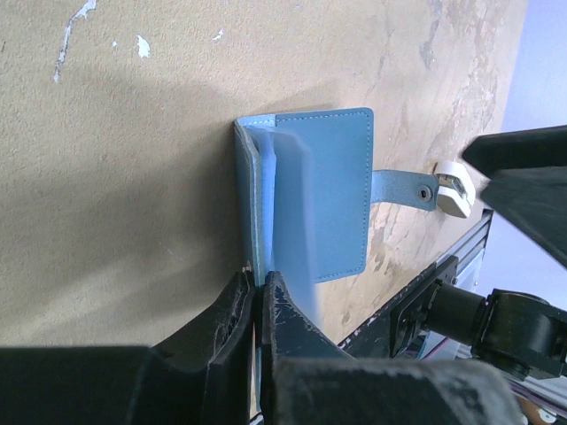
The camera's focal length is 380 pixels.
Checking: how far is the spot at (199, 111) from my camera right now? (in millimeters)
167 millimeters.
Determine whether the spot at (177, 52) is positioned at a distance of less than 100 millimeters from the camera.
No.
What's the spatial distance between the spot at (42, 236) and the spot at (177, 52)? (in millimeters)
86 millimeters.
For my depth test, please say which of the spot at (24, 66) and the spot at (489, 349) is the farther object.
The spot at (489, 349).
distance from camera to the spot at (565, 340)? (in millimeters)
379 millimeters.
